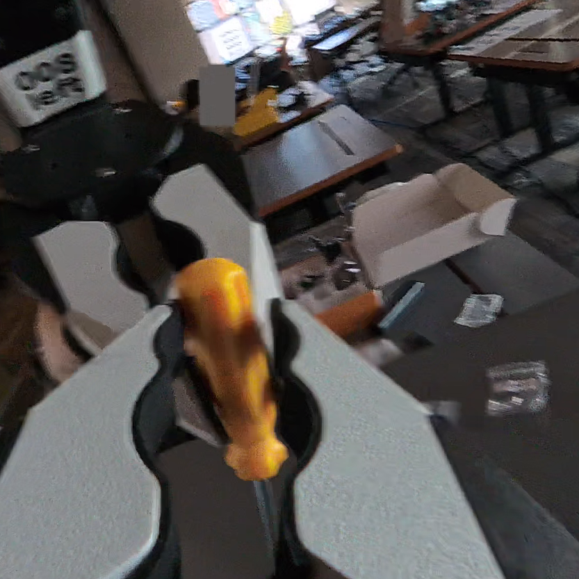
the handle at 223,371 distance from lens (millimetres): 136
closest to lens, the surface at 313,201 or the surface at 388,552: surface at 388,552
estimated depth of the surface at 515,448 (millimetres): 390
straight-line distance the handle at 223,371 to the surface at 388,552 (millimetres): 73
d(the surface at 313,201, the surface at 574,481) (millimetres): 2142
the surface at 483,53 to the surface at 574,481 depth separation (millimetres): 2641
